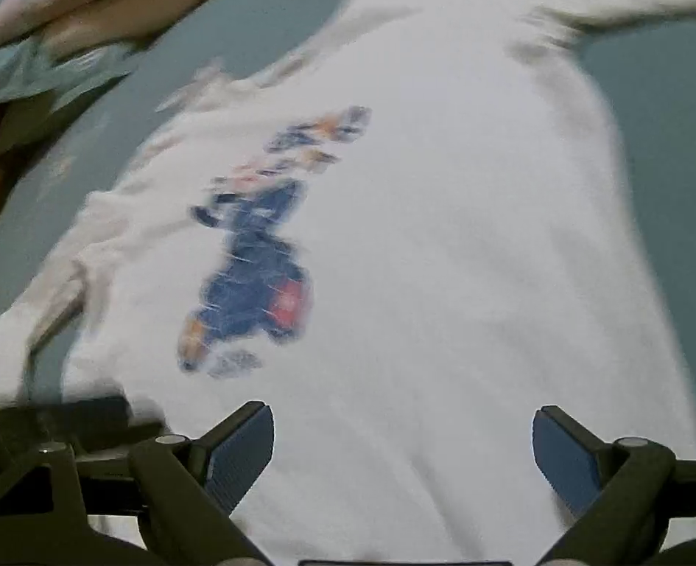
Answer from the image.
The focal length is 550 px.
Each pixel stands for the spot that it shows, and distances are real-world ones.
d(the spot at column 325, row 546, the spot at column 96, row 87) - 98 cm
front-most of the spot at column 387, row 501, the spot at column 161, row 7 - the spot at column 387, row 501
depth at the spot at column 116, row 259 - 45 cm
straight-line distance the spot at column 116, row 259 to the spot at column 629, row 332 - 41 cm
